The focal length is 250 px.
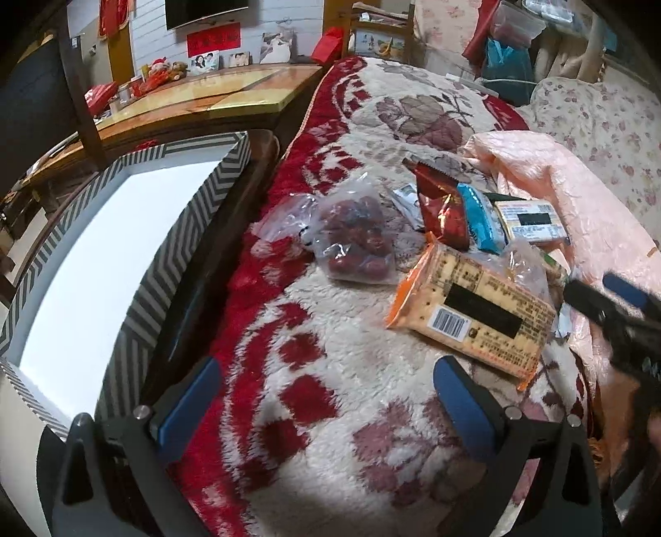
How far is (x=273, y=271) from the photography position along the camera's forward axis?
0.636 feet

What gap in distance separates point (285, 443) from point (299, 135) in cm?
43.0

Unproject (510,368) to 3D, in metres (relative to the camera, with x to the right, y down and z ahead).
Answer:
(0.124, 0.057, 0.133)

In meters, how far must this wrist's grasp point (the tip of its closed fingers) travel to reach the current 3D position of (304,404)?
0.038

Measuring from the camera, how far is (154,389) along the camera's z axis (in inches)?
4.76

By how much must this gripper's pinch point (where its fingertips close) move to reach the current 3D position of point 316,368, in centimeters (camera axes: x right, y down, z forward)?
(-0.6, 1.7, 1.9)

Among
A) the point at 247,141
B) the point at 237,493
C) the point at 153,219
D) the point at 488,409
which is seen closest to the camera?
the point at 488,409

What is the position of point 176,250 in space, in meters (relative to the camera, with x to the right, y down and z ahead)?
(-0.104, -0.024, 0.151)

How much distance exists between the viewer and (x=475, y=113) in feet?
1.205

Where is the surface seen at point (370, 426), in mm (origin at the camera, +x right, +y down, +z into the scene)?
(25, 82, 128)

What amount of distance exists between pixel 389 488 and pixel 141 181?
1.366 feet

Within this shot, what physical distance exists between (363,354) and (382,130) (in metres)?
0.408

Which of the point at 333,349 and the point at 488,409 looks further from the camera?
the point at 333,349

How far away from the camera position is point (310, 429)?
0.128 meters

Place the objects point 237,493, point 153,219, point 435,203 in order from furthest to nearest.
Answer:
point 153,219, point 435,203, point 237,493

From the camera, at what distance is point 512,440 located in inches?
1.92

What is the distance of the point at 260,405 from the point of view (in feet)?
0.449

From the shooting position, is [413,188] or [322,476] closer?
[322,476]

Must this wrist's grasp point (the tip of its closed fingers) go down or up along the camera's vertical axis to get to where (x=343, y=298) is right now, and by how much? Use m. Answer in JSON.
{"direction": "up", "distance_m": 0.025}

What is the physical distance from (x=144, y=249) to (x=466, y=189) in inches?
12.28

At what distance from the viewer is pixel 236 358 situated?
157 millimetres

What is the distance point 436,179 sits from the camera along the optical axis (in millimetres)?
184

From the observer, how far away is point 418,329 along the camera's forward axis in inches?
5.95

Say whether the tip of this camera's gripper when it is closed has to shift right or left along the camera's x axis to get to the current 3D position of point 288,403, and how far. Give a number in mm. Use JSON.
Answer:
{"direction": "left", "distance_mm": 23}

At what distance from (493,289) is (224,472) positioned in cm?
19.8

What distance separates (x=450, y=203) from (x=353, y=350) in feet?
0.445

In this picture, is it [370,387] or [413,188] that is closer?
[370,387]
